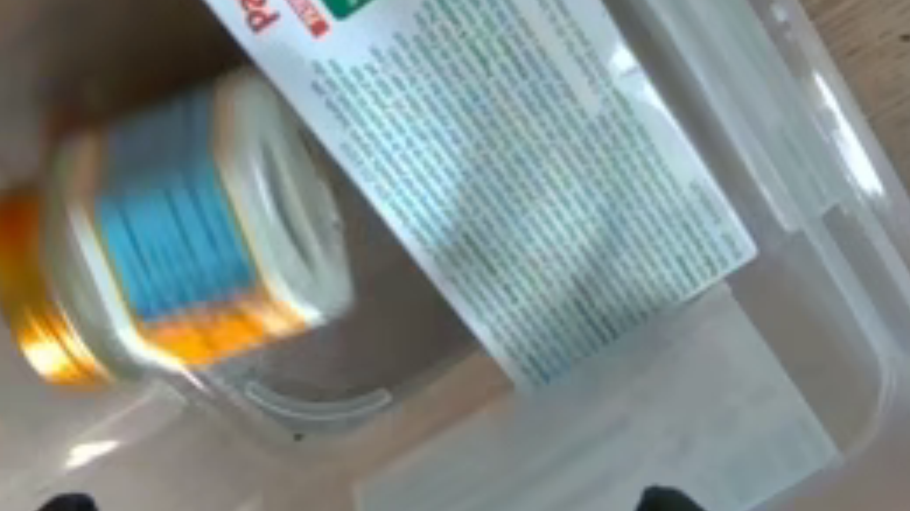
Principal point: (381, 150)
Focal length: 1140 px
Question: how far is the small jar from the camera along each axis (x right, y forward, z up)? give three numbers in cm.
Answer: (-3.4, 18.7, -1.7)

